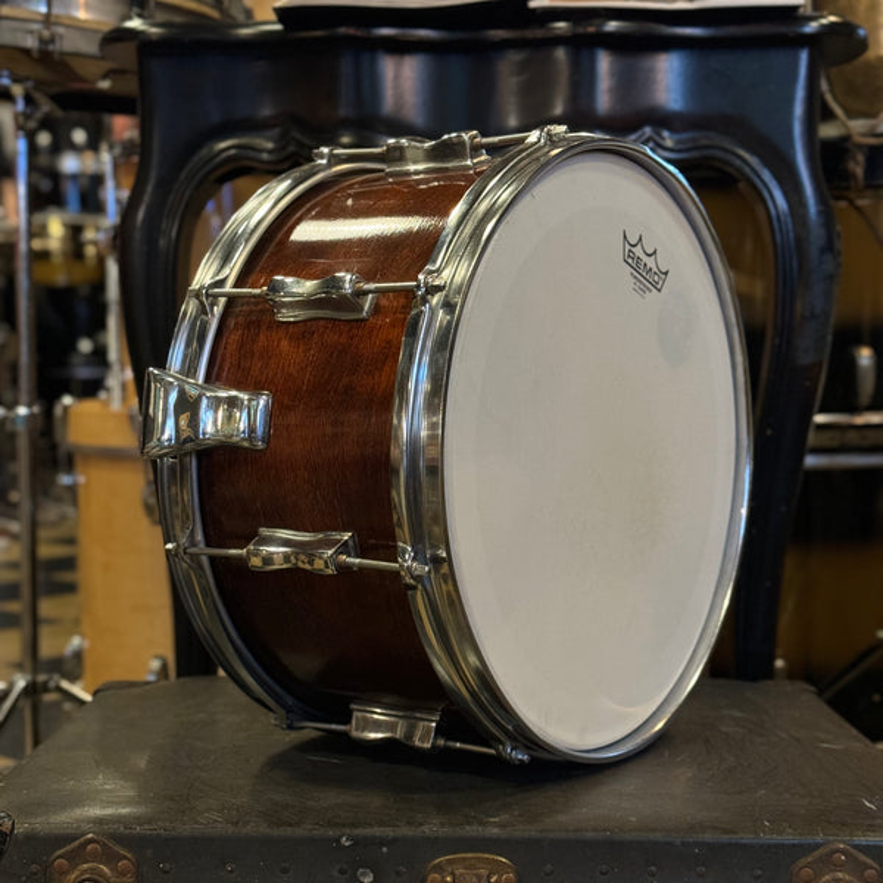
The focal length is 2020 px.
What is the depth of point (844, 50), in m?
1.518
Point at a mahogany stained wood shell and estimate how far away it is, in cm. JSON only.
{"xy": [327, 443], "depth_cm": 125.0}
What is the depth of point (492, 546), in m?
1.235
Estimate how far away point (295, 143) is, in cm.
149.9
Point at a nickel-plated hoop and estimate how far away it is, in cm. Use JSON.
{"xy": [467, 440], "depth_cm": 121.7}
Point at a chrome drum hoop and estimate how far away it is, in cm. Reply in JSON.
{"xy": [431, 428], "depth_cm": 119.3}
